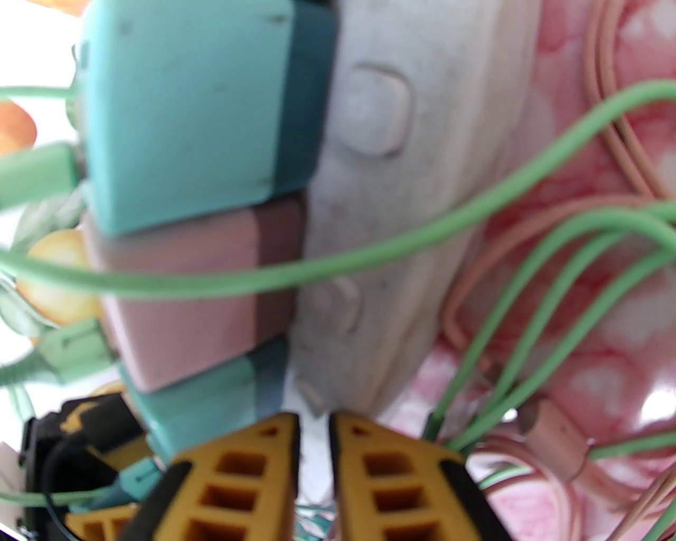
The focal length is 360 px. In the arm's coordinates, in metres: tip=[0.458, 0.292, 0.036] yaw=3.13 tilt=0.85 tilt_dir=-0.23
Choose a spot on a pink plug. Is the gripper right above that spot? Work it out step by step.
Pink plug: at (179, 307)
Going straight down, the gripper lands at: (329, 429)
Offset right in the picture ≈ -0.008 m
Offset up in the picture ≈ 0.047 m
Picture right, in the arm's axes = (cos(yaw), sin(yaw)) = (cos(3.13), sin(3.13)) = (-1.000, 0.012)
Picture up, in the arm's axes = (-sin(yaw), cos(yaw)) = (-0.012, -1.000)
Move = offset right · picture right + offset up · picture up = -0.008 · (-1.000, 0.012) + 0.047 · (-0.012, -1.000) = (0.007, -0.047) m
Target = tip + move = (0.458, 0.292) + (0.007, -0.047) = (0.465, 0.245) m
Length of the move = √(0.007² + (-0.047)²) = 0.048 m
Lined up (within 0.02 m)? 0.048 ≥ 0.02, so no
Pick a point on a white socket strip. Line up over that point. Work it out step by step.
White socket strip: at (422, 185)
Going straight down, the gripper lands at: (329, 429)
Offset right in the picture ≈ 0.023 m
Offset up in the picture ≈ 0.069 m
Picture right, in the arm's axes = (cos(yaw), sin(yaw)) = (cos(3.13), sin(3.13)) = (-1.000, 0.012)
Picture up, in the arm's axes = (-sin(yaw), cos(yaw)) = (-0.012, -1.000)
Move = offset right · picture right + offset up · picture up = 0.023 · (-1.000, 0.012) + 0.069 · (-0.012, -1.000) = (-0.024, -0.069) m
Target = tip + move = (0.458, 0.292) + (-0.024, -0.069) = (0.434, 0.223) m
Length of the move = √((-0.024)² + (-0.069)²) = 0.073 m
Already lined up (within 0.02 m)? 0.073 ≥ 0.02, so no
